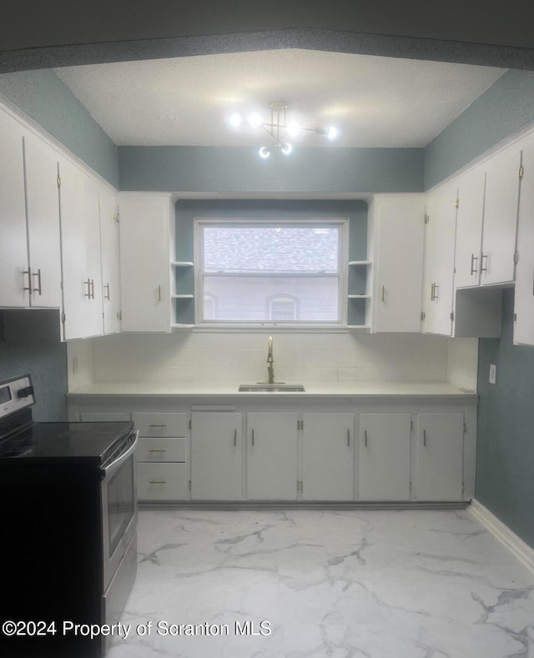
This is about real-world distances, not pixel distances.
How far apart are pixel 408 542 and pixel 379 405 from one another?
0.88m

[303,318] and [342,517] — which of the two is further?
[303,318]

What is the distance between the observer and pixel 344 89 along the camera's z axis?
217cm

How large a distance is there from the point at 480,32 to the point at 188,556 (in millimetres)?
2726

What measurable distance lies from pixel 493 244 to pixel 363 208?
1.36 metres

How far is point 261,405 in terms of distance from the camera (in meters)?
2.80

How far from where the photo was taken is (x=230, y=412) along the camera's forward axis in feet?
9.21

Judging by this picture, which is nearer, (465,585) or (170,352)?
(465,585)

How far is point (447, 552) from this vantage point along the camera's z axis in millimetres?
2344

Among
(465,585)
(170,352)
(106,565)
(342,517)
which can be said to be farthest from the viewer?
(170,352)

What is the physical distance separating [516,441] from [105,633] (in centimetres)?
242

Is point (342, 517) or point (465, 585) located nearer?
point (465, 585)

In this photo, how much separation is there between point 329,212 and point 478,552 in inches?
104

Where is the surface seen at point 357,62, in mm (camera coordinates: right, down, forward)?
(453, -1331, 1918)

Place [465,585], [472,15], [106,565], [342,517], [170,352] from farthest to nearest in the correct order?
[170,352]
[342,517]
[465,585]
[106,565]
[472,15]

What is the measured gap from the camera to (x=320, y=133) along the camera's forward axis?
2.32m

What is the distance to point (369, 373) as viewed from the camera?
3.32m

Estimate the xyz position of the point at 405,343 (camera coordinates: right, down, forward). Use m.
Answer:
(1.20, 0.12, 3.31)

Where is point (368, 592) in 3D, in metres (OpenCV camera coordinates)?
(0.53, 1.38, 2.01)

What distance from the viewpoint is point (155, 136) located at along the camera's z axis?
2.79 metres

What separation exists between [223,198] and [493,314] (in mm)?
2202

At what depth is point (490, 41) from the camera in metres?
1.06

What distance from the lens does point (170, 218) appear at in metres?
3.03
